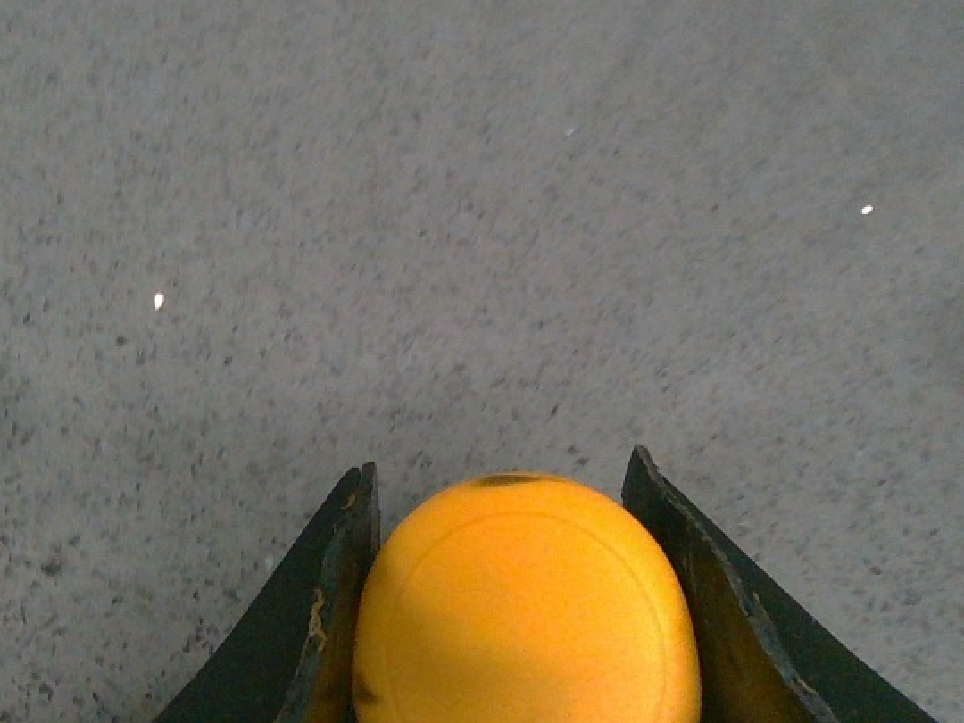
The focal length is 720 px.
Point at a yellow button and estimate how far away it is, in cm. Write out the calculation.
Pixel: (525, 620)
Opposite edges: (361, 611), (688, 611)
Size in pixels = 688 - 361 = 327 px
Actual size ≈ 3.6 cm
Distance = focal length · actual size / size in pixels = 720 · 3.6 / 327 = 7.9 cm
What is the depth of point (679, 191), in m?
0.294
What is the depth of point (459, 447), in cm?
21.4
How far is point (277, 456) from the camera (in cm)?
20.0
